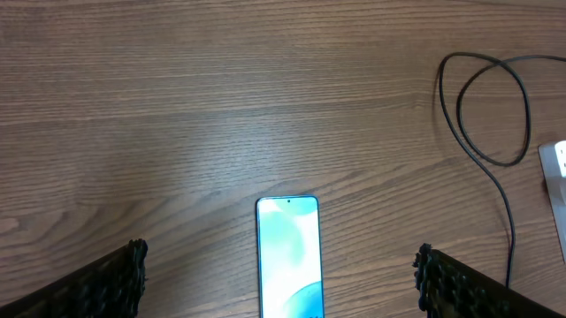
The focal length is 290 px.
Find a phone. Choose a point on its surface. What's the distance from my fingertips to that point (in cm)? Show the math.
Where the fingertips would meet: at (280, 261), depth ≈ 9.5 cm
Phone: at (292, 291), depth ≈ 32.8 cm
Ahead = object depth − fingertip depth = 32.8 − 9.5 = 23.3 cm
Right of the fingertips ≈ 1.1 cm
Down from the fingertips ≈ 11.7 cm
Straight-line distance = √(ahead² + right² + down²) = √(23.3² + 1.1² + 11.7²) = 26.1 cm
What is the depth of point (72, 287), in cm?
6.7
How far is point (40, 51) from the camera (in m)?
0.288
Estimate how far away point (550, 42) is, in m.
0.528
